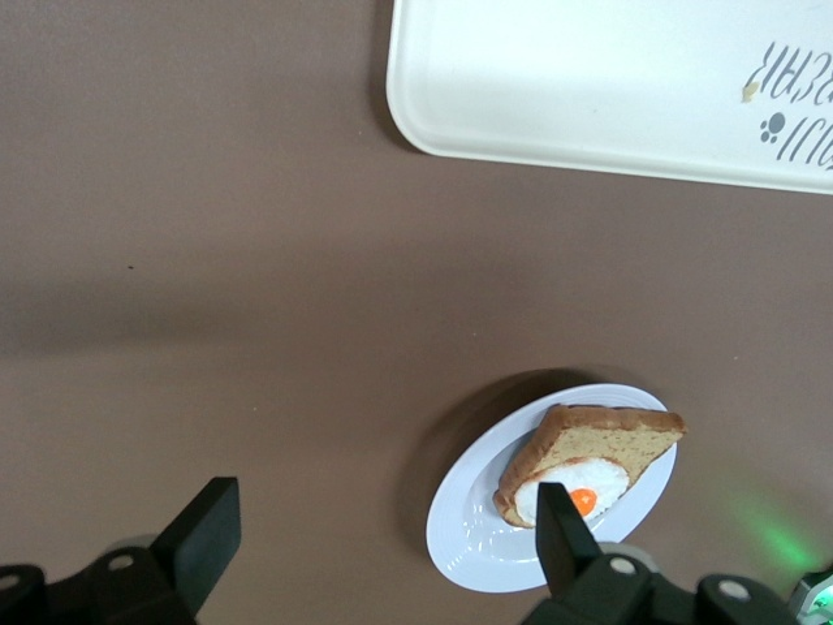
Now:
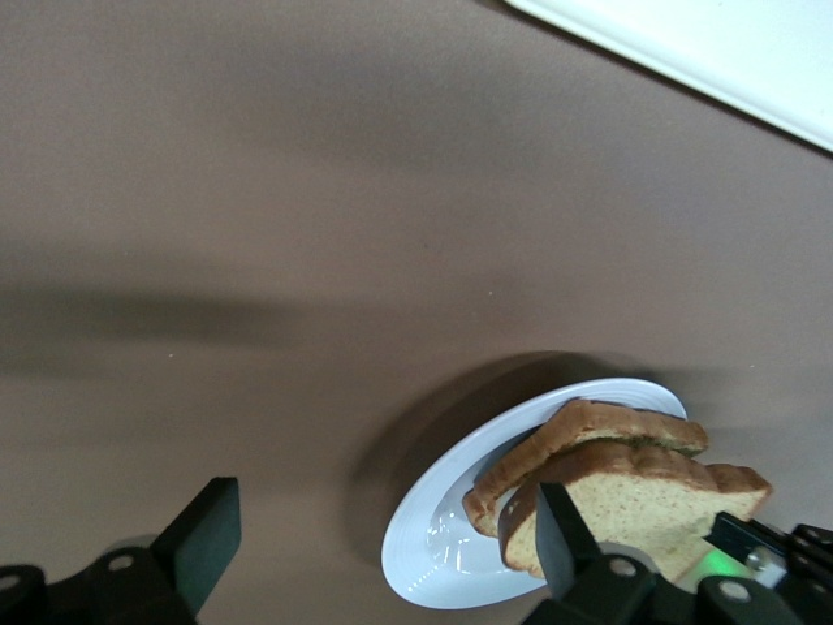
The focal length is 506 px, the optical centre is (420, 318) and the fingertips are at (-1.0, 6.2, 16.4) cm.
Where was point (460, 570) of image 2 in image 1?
[495, 558]
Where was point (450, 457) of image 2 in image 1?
[465, 460]
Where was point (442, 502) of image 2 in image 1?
[469, 497]
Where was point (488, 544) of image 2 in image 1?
[518, 534]
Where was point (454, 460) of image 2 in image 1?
[470, 461]
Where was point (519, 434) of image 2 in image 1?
[523, 437]
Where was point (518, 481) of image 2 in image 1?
[528, 476]
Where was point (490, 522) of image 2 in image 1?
[516, 514]
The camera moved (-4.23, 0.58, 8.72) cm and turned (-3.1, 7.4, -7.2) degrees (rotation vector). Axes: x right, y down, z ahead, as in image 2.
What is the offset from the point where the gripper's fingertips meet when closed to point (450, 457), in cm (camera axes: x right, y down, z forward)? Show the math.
In image 1: (465, 460)
Lens distortion: small
With the camera's turn undone = (465, 460) rotated by (3.1, -7.4, 7.2) degrees = (383, 431)
Disparity in x = 383 - 450 = -67 px
Pixels from centre = 383 - 420 = -37 px
Depth = (focal length * move right - pixels from centre * move ahead) / disparity = (506 * (-4.23) - (-37) * 8.72) / (-67) = (-2140.38 - (-322.64)) / (-67) = -1817.74 / (-67) = 27.1 cm
Right of the camera = (x - centre x) * depth / focal length = (450 - 420) * 27.1 / 506 = 1.6 cm
Down from the camera = (y - centre y) * depth / focal length = (457 - 318) * 27.1 / 506 = 7.4 cm
Offset = (right, down, depth) - fingertips = (1.6, 7.4, 27.1) - (-1.0, 6.2, 16.4) = (2.6, 1.2, 10.7) cm
Between the fingers? no
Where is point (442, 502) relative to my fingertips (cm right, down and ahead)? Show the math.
In image 1: (469, 497)
Lens distortion: small
With the camera's turn undone = (469, 497) rotated by (3.1, -7.4, 7.2) degrees = (383, 467)
Disparity in x = 383 - 442 = -59 px
Pixels from centre = 383 - 420 = -37 px
Depth = (focal length * move right - pixels from centre * move ahead) / disparity = (506 * (-4.23) - (-37) * 8.72) / (-59) = (-2140.38 - (-322.64)) / (-59) = -1817.74 / (-59) = 30.8 cm
Right of the camera = (x - centre x) * depth / focal length = (442 - 420) * 30.8 / 506 = 1.3 cm
Down from the camera = (y - centre y) * depth / focal length = (502 - 318) * 30.8 / 506 = 11.2 cm
Offset = (right, down, depth) - fingertips = (1.3, 11.2, 30.8) - (-1.0, 6.2, 16.4) = (2.3, 5.0, 14.4) cm
Between the fingers? no
